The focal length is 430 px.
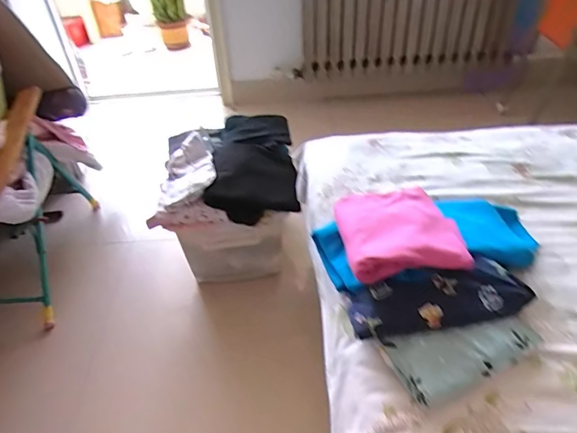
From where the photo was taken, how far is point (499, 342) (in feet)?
1.93

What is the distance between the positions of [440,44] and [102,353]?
1974 millimetres

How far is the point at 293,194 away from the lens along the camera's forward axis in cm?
116.3

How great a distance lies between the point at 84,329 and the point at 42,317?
36.9cm

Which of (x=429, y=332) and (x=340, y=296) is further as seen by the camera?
(x=340, y=296)

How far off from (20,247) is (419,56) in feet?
6.11

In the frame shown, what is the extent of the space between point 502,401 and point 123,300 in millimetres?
1389

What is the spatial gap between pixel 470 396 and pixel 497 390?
36 millimetres

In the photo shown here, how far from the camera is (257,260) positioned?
48.77 inches

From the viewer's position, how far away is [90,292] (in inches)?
62.73

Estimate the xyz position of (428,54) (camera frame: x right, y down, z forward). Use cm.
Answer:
(65.8, -76.4, 206.9)

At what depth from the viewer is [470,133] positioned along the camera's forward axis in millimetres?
1088

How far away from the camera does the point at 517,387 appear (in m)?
0.57

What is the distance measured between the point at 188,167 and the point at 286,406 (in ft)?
2.90

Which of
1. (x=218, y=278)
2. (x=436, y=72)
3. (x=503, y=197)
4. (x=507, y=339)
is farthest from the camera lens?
(x=436, y=72)

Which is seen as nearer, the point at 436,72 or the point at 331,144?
the point at 331,144

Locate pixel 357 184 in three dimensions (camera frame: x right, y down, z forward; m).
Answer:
(0.143, -0.066, 0.910)

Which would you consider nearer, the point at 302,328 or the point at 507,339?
the point at 507,339

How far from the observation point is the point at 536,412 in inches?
21.58

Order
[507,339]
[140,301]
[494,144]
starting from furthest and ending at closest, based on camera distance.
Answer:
[140,301], [494,144], [507,339]

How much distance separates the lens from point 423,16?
1974 millimetres

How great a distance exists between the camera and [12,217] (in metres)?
1.07

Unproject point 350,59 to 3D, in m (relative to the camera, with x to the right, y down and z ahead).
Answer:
(0.289, -0.734, 2.041)
